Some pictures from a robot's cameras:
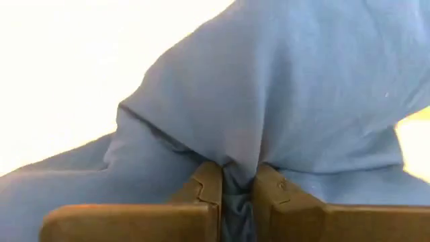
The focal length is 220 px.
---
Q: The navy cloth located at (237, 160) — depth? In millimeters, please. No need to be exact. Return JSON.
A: {"result_mm": 83}
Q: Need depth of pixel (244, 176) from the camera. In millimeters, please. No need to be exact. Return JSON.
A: {"result_mm": 81}
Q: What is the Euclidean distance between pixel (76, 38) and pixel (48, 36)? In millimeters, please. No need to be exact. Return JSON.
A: {"result_mm": 20}
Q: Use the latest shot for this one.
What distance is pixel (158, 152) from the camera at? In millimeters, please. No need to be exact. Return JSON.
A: {"result_mm": 95}
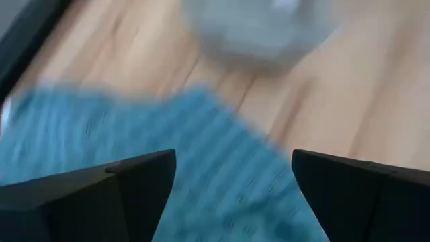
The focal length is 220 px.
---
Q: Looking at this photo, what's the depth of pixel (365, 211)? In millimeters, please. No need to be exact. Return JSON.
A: {"result_mm": 65}
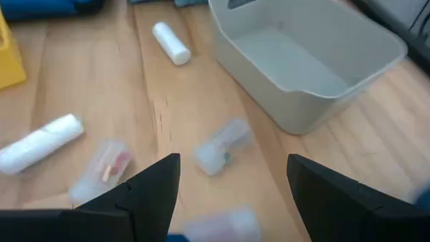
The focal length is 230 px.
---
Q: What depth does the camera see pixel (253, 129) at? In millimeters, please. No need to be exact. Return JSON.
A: {"result_mm": 275}
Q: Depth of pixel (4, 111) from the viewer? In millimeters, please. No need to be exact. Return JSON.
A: {"result_mm": 278}
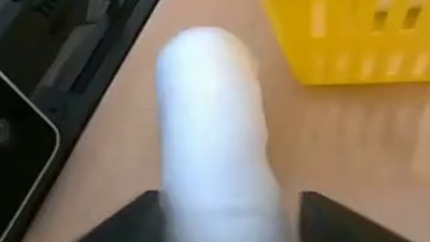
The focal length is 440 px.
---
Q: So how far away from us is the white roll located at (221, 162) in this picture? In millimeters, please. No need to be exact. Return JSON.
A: {"result_mm": 114}
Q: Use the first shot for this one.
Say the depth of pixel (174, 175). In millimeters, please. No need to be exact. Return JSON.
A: {"result_mm": 95}
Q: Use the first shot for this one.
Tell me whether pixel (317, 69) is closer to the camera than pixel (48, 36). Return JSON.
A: {"result": true}
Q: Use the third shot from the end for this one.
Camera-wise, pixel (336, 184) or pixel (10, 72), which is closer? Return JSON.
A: {"result": "pixel (336, 184)"}
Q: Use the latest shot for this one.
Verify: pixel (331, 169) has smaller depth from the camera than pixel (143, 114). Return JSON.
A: {"result": true}
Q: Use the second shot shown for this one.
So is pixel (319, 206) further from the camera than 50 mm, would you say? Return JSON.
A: {"result": true}
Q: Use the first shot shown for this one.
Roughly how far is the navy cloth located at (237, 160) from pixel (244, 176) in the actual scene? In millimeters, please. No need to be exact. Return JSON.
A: {"result_mm": 7}
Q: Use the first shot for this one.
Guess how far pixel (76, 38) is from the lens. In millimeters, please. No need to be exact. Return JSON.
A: {"result_mm": 174}
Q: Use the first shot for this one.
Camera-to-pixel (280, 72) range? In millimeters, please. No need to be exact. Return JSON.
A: {"result_mm": 84}
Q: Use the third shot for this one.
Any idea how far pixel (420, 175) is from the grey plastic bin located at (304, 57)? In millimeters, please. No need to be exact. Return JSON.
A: {"result_mm": 200}
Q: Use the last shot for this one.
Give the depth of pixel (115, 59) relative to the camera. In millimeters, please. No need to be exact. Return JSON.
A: {"result_mm": 172}
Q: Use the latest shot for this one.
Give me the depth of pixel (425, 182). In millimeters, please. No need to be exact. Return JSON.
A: {"result_mm": 125}
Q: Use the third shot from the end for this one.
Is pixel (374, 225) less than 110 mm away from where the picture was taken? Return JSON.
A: {"result": true}
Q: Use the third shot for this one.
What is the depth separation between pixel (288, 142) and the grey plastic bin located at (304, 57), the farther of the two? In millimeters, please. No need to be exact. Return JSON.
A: {"result_mm": 74}
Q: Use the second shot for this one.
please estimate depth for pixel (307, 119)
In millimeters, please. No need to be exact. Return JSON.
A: {"result_mm": 259}
